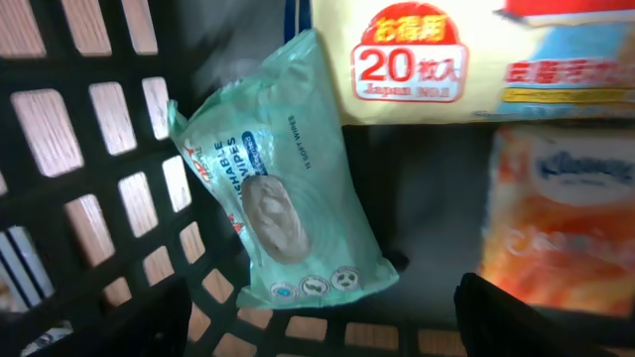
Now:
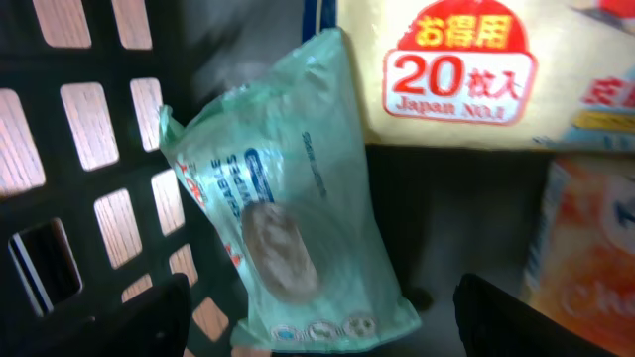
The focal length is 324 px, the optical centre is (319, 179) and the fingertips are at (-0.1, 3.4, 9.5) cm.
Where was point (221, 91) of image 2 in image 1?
[218, 86]
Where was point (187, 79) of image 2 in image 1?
[188, 77]
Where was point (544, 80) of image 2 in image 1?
[475, 65]
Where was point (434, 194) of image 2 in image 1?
[403, 165]
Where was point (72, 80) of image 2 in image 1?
[97, 81]
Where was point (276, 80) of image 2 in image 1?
[265, 75]
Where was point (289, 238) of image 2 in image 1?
[282, 207]
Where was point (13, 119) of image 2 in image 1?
[55, 114]
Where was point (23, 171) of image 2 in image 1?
[62, 155]
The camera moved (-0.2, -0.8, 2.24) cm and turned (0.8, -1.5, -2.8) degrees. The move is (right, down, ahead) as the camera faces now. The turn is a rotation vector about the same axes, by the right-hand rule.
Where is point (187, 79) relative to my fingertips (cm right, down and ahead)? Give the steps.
Match in image 1: (188, 77)
Lens distortion: small
Without the rotation = (188, 77) rotated by (-0.8, 1.5, 2.8) degrees = (203, 77)
Disparity in x = 203 - 187 = 16 px
Pixels from centre = 203 - 319 = -116 px
Depth = (focal length · move right - pixels from centre · move ahead) / disparity = (324 · (-0.2) - (-116) · 2.24) / 16 = (-64.8 - (-259.84)) / 16 = 195.04 / 16 = 12.2 cm
Right of the camera = (x - centre x) · depth / focal length = (187 - 319) · 12.2 / 324 = -5.0 cm
Down from the camera = (y - centre y) · depth / focal length = (79 - 179) · 12.2 / 324 = -3.8 cm
Offset = (right, down, depth) - fingertips = (-5.0, -3.8, 12.2) - (-0.1, 3.4, 9.5) = (-4.9, -7.2, 2.7) cm
Is that point where the fingertips would close? no
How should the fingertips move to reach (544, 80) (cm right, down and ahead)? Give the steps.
Match in image 1: (475, 65)
Lens distortion: small
Without the rotation = (475, 65) rotated by (-0.8, 1.5, 2.8) degrees = (490, 77)
Disparity in x = 490 - 544 = -54 px
Pixels from centre = 490 - 319 = 171 px
Depth = (focal length · move right - pixels from centre · move ahead) / disparity = (324 · (-0.2) - 171 · 2.24) / (-54) = (-64.8 - 383.04) / (-54) = -447.84 / (-54) = 8.3 cm
Right of the camera = (x - centre x) · depth / focal length = (544 - 319) · 8.3 / 324 = 5.8 cm
Down from the camera = (y - centre y) · depth / focal length = (80 - 179) · 8.3 / 324 = -2.5 cm
Offset = (right, down, depth) - fingertips = (5.8, -2.5, 8.3) - (-0.1, 3.4, 9.5) = (5.9, -5.9, -1.2) cm
Is that point where the fingertips would close? no
